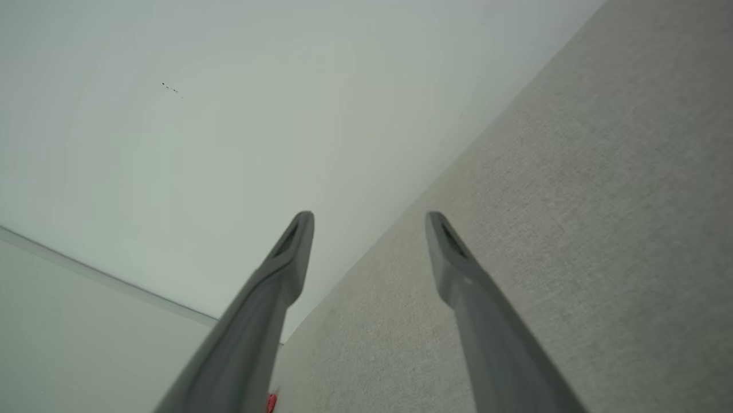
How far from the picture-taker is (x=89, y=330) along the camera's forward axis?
0.828 m

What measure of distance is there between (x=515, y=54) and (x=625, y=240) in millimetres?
450

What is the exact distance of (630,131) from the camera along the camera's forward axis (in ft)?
0.634

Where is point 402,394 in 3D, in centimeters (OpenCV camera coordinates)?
(3.4, 17.7, 25.4)

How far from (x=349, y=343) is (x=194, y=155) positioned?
57.2 cm

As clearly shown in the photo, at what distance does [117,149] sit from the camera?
26.69 inches

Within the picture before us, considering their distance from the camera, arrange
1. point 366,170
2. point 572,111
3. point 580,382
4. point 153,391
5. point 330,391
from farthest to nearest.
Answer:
1. point 153,391
2. point 366,170
3. point 330,391
4. point 572,111
5. point 580,382

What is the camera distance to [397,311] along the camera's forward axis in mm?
329

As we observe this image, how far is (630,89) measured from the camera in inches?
8.28

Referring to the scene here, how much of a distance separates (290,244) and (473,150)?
0.350 meters

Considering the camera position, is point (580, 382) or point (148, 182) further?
point (148, 182)

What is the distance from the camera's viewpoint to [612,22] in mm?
274

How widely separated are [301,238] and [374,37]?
51.6cm

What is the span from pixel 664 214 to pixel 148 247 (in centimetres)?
112.0

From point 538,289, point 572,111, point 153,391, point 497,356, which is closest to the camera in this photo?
point 497,356

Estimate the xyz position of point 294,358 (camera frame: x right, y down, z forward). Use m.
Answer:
(-0.150, 0.327, 0.582)

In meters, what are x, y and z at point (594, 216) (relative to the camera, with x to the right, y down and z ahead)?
(0.156, 0.009, 0.185)

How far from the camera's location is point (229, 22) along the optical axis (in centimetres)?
50.9

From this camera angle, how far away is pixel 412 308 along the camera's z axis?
306 millimetres

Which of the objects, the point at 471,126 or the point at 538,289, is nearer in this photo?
the point at 538,289

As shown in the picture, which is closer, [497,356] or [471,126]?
[497,356]

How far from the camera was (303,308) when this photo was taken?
0.946 metres

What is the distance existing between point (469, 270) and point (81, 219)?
3.852ft
